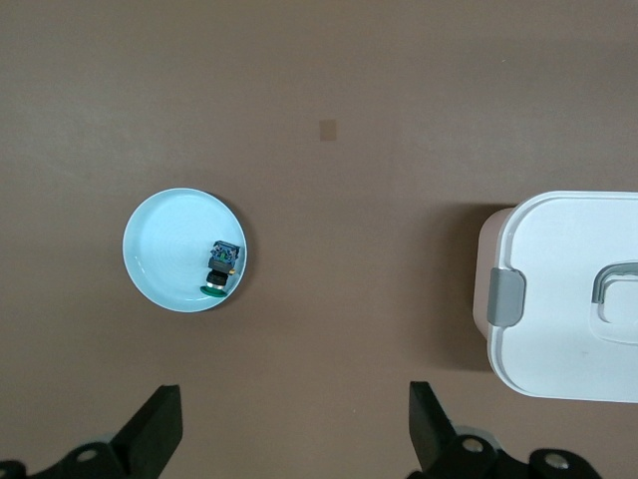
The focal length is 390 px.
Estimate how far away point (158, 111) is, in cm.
56.3
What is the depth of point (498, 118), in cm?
55.1
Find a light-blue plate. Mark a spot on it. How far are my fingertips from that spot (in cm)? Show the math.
Where the fingertips would meet: pixel (297, 389), depth ≈ 16.4 cm
Light-blue plate: pixel (171, 232), depth ≈ 58.3 cm
Forward = object depth − fingertip depth = 58.3 − 16.4 = 41.9 cm
Right of the fingertips ≈ -21.7 cm
Down from the fingertips ≈ -8.0 cm
Distance = √(forward² + right² + down²) = √(41.9² + (-21.7)² + (-8.0)²) = 47.9 cm
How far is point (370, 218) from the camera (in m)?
0.57
